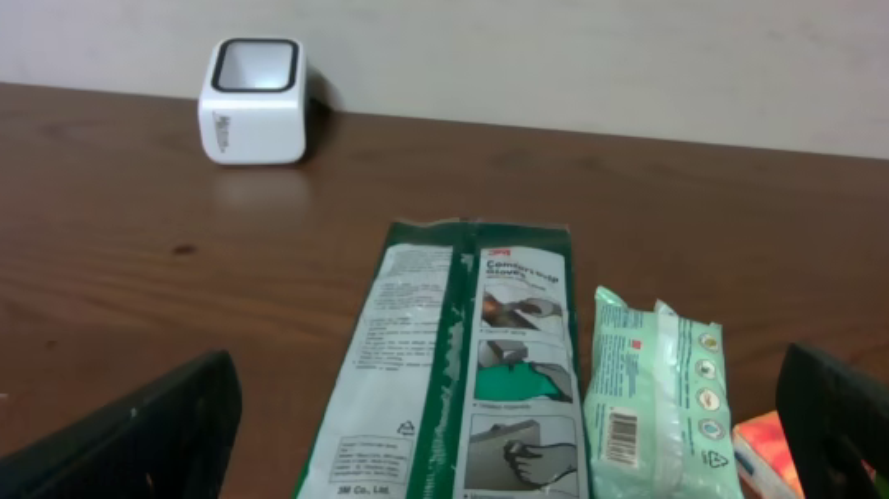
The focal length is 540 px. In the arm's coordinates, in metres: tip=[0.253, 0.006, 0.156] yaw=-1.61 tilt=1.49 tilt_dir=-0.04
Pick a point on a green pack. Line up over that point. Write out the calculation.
Green pack: pixel (456, 384)
Going straight down, the gripper lands: below the image
Offset right in the image ~ -0.015 m
Offset up in the image ~ 0.131 m
Image right, in the arm's axes = (cos(yaw), sin(yaw)) = (cos(-1.61), sin(-1.61)) = (-0.039, -0.999)
Image up, in the arm's axes = (-sin(yaw), cos(yaw)) = (0.999, -0.039)
Move = offset right * image right + offset up * image up = -0.015 * (-0.039, -0.999) + 0.131 * (0.999, -0.039) = (0.131, 0.010) m
Goal = tip + move = (0.253, 0.006) + (0.131, 0.010) = (0.384, 0.016) m
Length of the move = sqrt(0.131**2 + 0.010**2) = 0.131 m
Lined up already (within 0.02 m)? 0.131 >= 0.02, so no
